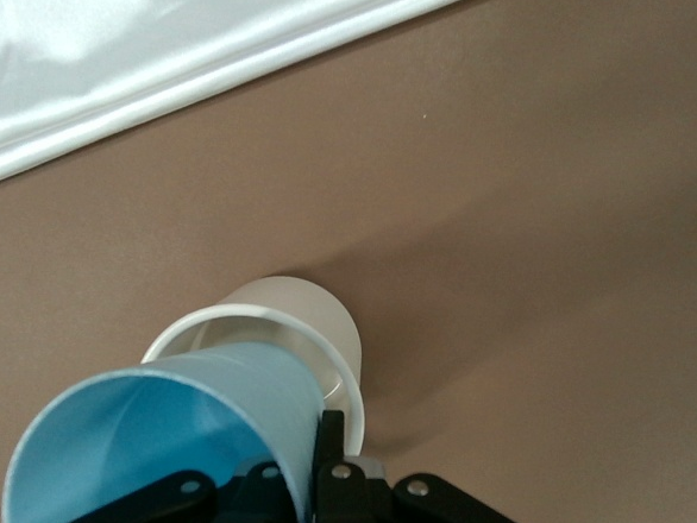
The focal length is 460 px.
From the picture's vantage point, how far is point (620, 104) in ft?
0.76

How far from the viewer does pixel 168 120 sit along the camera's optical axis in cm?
24.7

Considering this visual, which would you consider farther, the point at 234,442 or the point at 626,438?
the point at 626,438

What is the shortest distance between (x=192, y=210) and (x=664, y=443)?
295 mm

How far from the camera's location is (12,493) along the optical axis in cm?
11.2

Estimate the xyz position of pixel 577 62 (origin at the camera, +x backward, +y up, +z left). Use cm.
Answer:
(-23.0, 9.8, -11.3)

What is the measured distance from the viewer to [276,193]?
0.25 meters

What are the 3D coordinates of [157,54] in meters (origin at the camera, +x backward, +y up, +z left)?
(-0.236, 0.106, 0.097)

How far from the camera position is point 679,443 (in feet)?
0.84

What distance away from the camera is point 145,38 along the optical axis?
0.775 ft

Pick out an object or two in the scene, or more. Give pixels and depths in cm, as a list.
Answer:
- white mug (289, 323): 17.8 cm
- blue cup (164, 443): 16.2 cm

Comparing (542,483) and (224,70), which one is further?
(542,483)

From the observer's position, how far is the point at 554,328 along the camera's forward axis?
0.820 feet

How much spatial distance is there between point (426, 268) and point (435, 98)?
8.8cm

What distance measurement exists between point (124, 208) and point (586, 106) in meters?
0.25

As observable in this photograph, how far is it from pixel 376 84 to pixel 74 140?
162 millimetres

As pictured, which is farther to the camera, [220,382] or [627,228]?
[627,228]

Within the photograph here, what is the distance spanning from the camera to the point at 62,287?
0.870 feet
